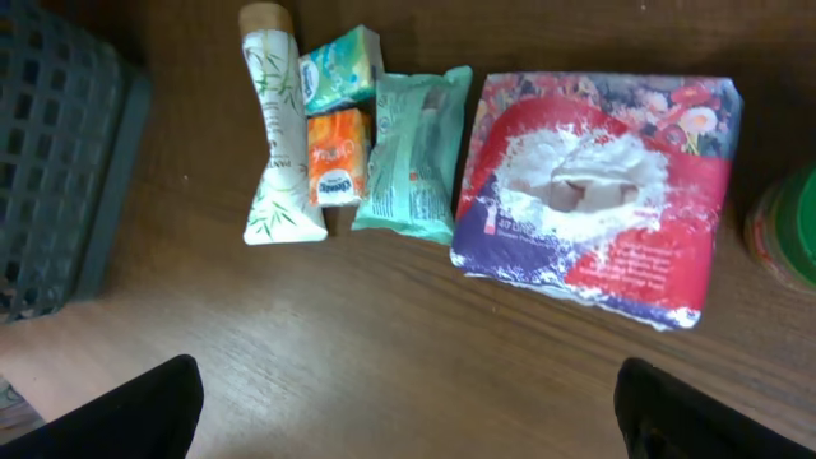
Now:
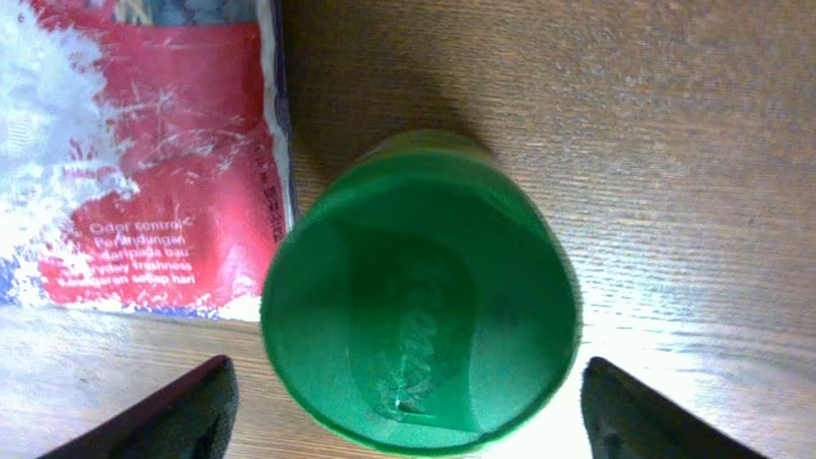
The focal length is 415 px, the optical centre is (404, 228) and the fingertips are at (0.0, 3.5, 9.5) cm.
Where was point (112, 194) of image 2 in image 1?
[645, 228]
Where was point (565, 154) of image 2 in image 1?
out of view
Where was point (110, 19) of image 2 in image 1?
[678, 150]
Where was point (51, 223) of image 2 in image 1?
[604, 235]
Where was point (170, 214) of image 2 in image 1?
[668, 247]
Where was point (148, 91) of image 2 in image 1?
[685, 183]
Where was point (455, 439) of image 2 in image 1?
out of view
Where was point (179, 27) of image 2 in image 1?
[711, 158]
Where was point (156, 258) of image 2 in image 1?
[645, 269]
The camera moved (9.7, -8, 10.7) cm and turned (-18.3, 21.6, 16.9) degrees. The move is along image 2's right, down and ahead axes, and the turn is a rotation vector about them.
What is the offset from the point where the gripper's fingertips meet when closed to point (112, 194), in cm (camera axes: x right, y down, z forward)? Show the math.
In image 1: (645, 228)
Lens distortion: small
Without the rotation = (645, 228) rotated by (18.3, -21.6, -16.9) degrees = (448, 54)
Disparity in x = 448 - 112 = 336 px
Pixels from centre = 448 - 404 = 44 px
Depth = (focal length * move right - pixels from centre * move ahead) / disparity = (415 * 9.7 - 44 * 10.7) / 336 = (4025.5 - 470.8) / 336 = 3554.7 / 336 = 10.6 cm
Right of the camera = (x - centre x) * depth / focal length = (112 - 404) * 10.6 / 415 = -7.5 cm
Down from the camera = (y - centre y) * depth / focal length = (194 - 228) * 10.6 / 415 = -0.9 cm
From the fingertips = (right, down, depth) - fingertips = (-7.5, -0.9, 10.6) - (0.0, 3.5, 9.5) = (-7.5, -4.4, 1.1) cm
Would closing now pinch that exact spot? no
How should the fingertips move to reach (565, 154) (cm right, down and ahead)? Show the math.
In image 1: out of view, so can't triangulate
Depth ≈ 15.1 cm
Right of the camera = (x - centre x) * depth / focal length = (565 - 404) * 15.1 / 415 = 5.9 cm
Down from the camera = (y - centre y) * depth / focal length = (154 - 228) * 15.1 / 415 = -2.7 cm
From the fingertips = (right, down, depth) - fingertips = (5.9, -2.7, 15.1) - (0.0, 3.5, 9.5) = (5.9, -6.2, 5.6) cm
Would closing now pinch that exact spot? no
